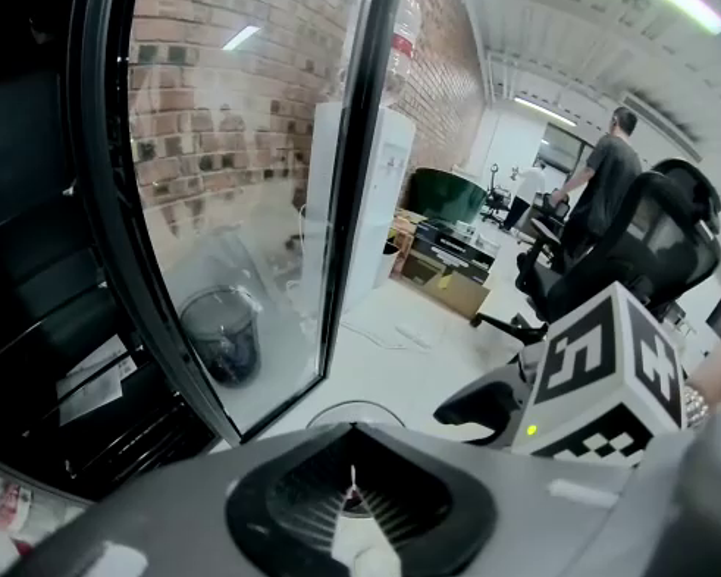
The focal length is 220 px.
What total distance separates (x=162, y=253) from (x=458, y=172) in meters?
4.204

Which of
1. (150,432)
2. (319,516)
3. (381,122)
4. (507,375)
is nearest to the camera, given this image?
(319,516)

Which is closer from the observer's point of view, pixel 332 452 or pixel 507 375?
pixel 332 452

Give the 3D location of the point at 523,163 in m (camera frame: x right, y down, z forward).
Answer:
(3.161, -2.510, 3.623)

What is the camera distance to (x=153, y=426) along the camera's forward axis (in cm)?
35.6

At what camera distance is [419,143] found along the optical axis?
179.1 cm

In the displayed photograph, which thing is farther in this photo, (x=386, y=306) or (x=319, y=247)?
(x=386, y=306)

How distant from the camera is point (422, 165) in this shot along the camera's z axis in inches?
81.91

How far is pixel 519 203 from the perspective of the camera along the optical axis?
3.953 metres

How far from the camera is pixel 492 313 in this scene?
1393 millimetres

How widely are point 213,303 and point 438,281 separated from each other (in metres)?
1.208

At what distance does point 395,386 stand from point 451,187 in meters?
1.635

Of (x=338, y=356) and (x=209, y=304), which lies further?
(x=338, y=356)

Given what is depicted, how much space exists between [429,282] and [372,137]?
1076 mm

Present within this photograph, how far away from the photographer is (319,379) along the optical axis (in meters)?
0.700

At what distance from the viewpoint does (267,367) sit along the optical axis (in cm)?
46.5

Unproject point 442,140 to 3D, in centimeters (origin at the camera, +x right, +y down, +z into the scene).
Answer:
(93.0, -169.1, 226.7)

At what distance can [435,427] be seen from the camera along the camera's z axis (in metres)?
0.668

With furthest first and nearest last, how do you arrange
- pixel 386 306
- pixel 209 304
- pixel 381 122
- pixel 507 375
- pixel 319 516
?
pixel 386 306
pixel 381 122
pixel 209 304
pixel 507 375
pixel 319 516

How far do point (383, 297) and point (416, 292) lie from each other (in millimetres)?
238

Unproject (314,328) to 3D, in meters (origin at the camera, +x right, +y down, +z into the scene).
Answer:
(-0.120, 0.103, 0.567)

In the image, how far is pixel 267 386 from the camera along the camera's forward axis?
19.50 inches

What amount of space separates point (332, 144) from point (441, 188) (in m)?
1.690
